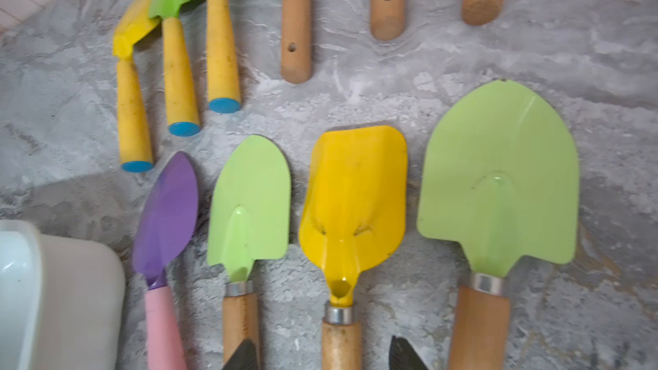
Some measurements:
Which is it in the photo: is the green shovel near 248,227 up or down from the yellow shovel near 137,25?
down

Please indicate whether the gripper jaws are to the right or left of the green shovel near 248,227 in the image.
right

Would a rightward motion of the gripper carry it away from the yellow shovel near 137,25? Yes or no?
yes

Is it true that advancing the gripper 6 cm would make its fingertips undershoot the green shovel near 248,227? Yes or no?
yes

